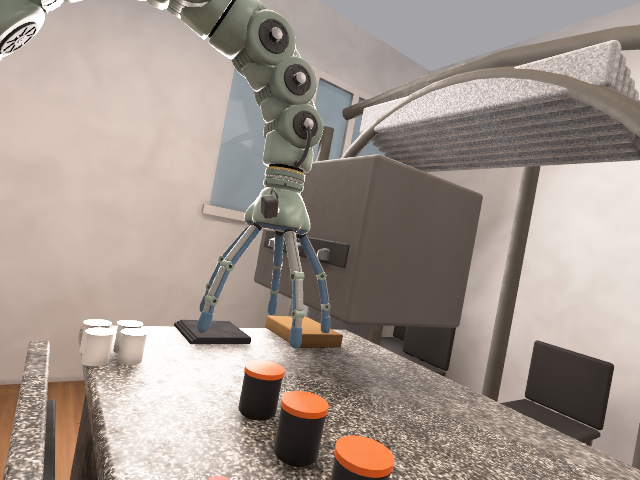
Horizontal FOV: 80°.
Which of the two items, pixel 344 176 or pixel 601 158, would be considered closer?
pixel 344 176

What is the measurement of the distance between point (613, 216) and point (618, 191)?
0.576 ft

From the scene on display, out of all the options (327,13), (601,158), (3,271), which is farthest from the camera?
(327,13)

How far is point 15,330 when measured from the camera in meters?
2.368

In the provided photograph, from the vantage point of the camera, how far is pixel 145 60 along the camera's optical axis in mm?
2620

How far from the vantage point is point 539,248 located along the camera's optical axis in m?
2.993

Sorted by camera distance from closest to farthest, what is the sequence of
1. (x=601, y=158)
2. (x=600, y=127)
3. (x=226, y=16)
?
(x=226, y=16)
(x=600, y=127)
(x=601, y=158)

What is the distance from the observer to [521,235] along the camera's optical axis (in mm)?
2188

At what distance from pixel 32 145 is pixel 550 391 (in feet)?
11.617

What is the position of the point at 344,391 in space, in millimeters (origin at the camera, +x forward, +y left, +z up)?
(1202, -77, -479)

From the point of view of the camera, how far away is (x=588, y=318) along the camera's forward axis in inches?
104.64

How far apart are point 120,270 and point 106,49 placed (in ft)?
4.821

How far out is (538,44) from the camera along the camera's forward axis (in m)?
1.815

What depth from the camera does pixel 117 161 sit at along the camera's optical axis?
2.587m

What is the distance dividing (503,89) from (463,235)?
2.606 feet

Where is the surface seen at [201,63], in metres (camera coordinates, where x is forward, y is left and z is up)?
(2.831, 0.882, 1.313)

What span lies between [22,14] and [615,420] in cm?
333.2

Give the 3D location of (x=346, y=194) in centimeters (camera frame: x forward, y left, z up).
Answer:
(112.3, -7.8, 13.4)

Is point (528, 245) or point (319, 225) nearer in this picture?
point (319, 225)

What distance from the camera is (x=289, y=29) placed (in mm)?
512

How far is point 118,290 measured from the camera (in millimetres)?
2672

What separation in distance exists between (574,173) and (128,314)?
3.453m

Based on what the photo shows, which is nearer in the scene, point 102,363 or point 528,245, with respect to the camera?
point 102,363
